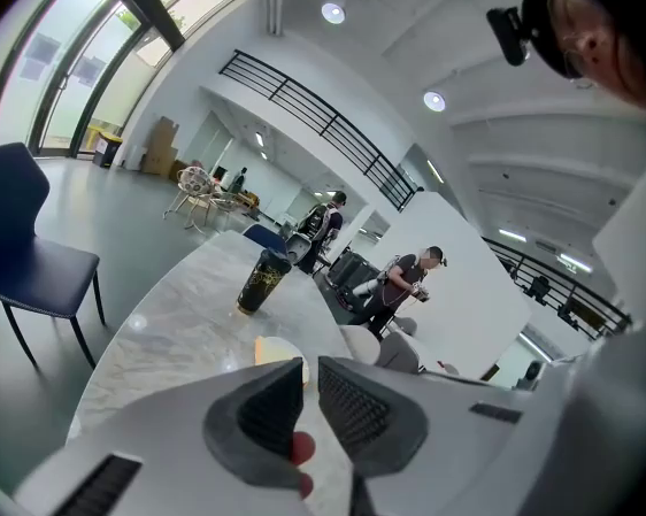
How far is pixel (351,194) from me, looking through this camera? About 470 centimeters.
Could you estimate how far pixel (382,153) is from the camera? About 414 centimeters.
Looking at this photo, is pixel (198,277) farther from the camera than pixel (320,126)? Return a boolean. False
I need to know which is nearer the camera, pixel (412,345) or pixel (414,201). Pixel (412,345).
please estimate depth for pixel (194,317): About 31 centimeters.
